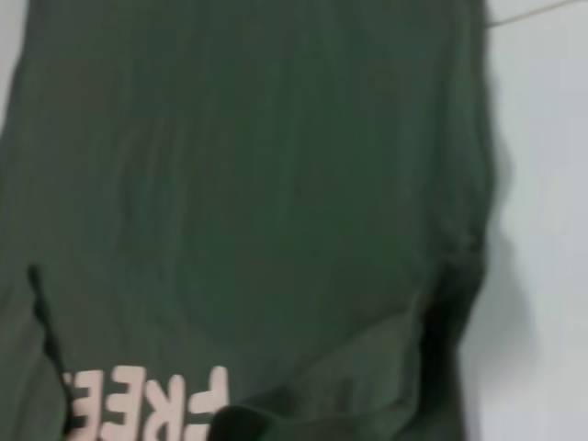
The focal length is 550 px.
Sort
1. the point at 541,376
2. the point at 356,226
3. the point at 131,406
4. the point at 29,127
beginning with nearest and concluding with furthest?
the point at 541,376
the point at 356,226
the point at 131,406
the point at 29,127

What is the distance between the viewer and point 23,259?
0.517 metres

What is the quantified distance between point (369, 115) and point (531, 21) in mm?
107

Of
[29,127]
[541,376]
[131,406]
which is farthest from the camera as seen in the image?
[29,127]

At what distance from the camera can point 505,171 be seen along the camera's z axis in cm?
30.6

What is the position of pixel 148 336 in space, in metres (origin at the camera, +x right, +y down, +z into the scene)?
(-0.109, 0.082, 0.404)

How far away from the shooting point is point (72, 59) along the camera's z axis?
1.927ft

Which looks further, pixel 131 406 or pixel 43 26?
pixel 43 26

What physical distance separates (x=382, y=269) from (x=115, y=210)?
254 millimetres

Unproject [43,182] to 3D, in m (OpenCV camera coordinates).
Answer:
(-0.246, -0.039, 0.541)

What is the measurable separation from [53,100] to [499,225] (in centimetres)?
47.5

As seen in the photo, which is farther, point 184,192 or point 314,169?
point 184,192

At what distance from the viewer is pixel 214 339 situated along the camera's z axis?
1.217 ft

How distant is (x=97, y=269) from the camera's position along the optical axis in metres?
0.457

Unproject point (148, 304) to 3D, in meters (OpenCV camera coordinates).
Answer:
(-0.112, 0.061, 0.414)

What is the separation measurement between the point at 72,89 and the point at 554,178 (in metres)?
0.469

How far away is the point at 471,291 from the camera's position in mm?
290

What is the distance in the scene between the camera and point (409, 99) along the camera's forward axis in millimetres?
349

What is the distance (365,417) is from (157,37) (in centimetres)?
38.8

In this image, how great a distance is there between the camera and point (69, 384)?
43.2 cm

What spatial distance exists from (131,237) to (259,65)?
6.68 inches

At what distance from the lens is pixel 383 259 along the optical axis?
322 mm

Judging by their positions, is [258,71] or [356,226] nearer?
[356,226]
